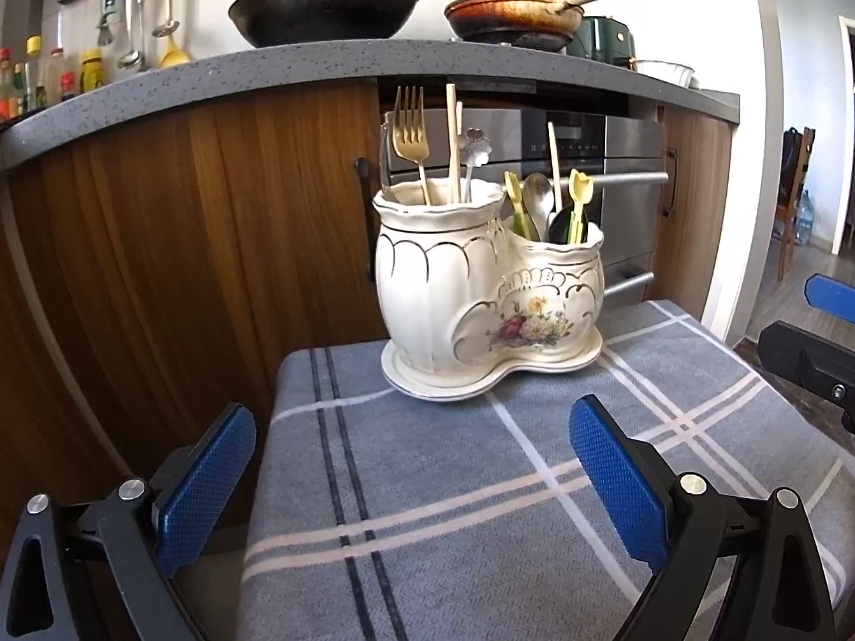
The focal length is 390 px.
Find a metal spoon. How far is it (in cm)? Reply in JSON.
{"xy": [539, 196], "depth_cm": 29.8}
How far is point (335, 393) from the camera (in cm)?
30.4
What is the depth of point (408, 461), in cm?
23.9
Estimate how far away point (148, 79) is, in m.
0.273
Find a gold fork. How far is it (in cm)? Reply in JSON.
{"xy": [407, 122], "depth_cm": 27.6}
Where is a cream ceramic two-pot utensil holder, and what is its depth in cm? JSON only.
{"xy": [471, 297], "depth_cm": 23.4}
